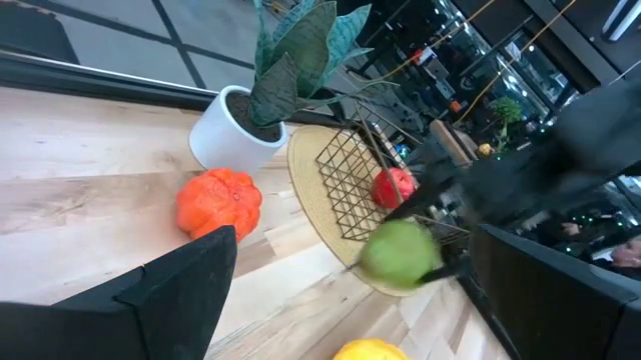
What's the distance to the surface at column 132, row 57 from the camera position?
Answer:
About 168 centimeters
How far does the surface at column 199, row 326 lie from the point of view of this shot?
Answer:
About 8 centimeters
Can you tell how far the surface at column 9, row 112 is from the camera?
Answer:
About 26 centimeters
